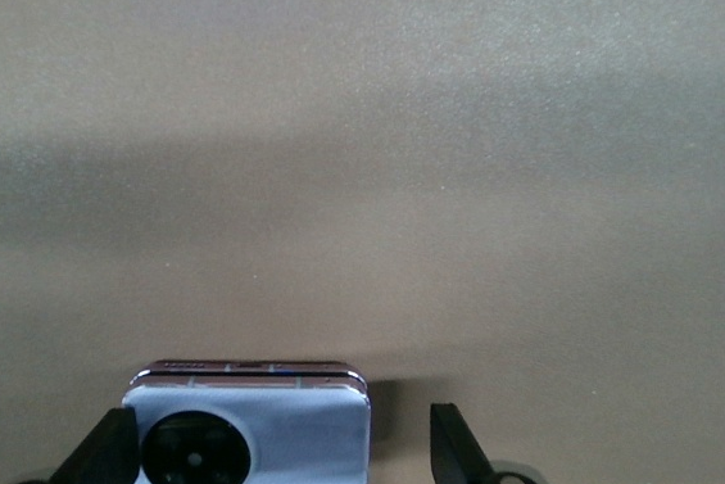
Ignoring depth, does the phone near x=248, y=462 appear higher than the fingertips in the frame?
no

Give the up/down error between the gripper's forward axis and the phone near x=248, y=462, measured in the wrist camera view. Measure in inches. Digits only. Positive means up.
-0.3

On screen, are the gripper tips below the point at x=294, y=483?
no

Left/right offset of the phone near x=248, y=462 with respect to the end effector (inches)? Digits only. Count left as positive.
+0.4

